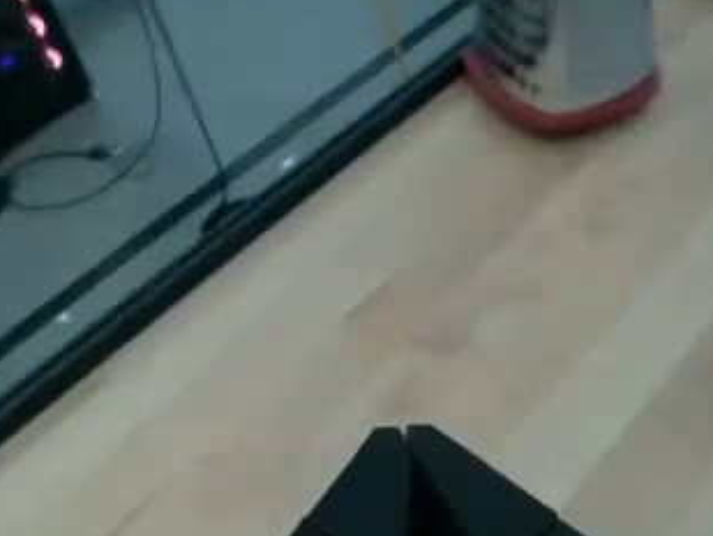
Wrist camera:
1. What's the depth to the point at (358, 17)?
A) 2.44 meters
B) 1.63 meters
A)
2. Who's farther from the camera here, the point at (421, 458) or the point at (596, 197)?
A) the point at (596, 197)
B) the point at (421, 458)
A)
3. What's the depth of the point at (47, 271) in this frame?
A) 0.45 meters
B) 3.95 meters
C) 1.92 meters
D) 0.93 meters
C)
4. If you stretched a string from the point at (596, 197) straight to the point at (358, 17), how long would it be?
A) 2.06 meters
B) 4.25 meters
A)
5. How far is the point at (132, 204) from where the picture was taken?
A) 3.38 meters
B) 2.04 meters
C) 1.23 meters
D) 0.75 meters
B)
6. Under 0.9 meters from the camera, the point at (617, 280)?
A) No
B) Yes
B)
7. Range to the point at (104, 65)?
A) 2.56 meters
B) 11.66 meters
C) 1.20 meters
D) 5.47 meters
A)
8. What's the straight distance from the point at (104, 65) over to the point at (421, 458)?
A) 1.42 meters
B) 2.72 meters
B)
